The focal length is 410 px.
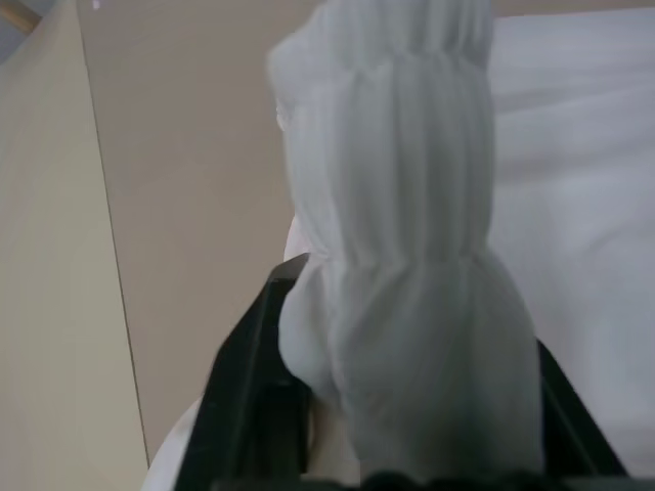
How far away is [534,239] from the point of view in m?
0.161

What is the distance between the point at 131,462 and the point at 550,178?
27.5cm

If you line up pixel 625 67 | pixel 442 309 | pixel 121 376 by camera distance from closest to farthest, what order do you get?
1. pixel 442 309
2. pixel 625 67
3. pixel 121 376

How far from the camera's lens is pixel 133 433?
24.7 centimetres

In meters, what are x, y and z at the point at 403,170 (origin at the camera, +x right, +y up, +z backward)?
(0.013, 0.013, -0.065)

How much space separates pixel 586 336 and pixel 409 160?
123 millimetres

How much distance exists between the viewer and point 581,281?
14.9cm

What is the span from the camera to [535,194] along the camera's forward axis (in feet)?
0.542

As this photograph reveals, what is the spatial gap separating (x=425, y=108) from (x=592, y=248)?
4.88 inches

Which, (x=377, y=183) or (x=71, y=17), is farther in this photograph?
(x=71, y=17)

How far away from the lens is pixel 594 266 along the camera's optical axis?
0.149 metres

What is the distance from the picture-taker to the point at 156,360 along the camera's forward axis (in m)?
0.253

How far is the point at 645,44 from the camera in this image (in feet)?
0.513

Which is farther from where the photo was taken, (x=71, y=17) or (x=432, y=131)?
(x=71, y=17)

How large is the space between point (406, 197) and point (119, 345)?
272mm

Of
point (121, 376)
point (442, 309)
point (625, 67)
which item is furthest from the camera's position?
point (121, 376)

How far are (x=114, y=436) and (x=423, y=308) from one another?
26.6 centimetres

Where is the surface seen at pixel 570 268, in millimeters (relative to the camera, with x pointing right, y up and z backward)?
(95, -8, -152)

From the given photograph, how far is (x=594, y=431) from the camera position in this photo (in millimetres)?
66

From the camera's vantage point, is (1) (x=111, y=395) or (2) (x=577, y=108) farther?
(1) (x=111, y=395)

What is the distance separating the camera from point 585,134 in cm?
16.2

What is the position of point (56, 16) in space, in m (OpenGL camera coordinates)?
(-0.344, 0.299, -0.515)
